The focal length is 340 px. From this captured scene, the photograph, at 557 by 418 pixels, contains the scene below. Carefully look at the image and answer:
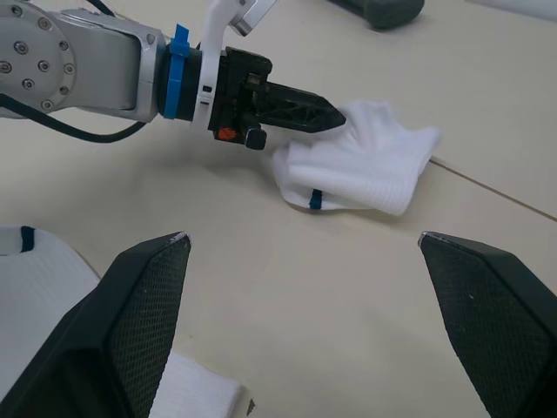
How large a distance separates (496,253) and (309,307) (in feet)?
0.427

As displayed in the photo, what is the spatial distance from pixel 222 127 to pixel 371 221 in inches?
4.80

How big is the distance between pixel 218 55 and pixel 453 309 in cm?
19.5

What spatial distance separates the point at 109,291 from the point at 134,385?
0.061ft

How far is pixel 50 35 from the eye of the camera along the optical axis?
0.570ft

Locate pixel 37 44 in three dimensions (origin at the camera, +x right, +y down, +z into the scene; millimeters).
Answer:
(-122, -84, 172)

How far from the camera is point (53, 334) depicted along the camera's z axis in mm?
59

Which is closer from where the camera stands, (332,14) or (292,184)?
(292,184)

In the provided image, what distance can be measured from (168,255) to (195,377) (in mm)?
111

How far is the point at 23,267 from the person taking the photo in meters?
0.209

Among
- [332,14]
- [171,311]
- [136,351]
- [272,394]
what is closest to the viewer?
[136,351]

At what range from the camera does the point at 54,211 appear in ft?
0.788

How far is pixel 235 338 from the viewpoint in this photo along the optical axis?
182 millimetres

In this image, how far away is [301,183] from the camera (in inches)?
9.67

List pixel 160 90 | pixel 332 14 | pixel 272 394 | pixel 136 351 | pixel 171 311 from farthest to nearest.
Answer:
pixel 332 14 → pixel 160 90 → pixel 272 394 → pixel 171 311 → pixel 136 351

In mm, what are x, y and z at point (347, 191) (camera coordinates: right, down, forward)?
(49, -12, 238)

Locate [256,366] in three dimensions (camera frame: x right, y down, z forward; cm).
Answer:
(-1.1, 8.0, 17.3)

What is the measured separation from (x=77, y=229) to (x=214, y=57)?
14.6cm

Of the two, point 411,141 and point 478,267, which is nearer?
point 478,267

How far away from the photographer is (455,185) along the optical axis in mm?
256

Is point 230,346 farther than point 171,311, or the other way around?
point 230,346

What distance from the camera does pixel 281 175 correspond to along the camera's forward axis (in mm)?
259

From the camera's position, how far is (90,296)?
0.064 metres
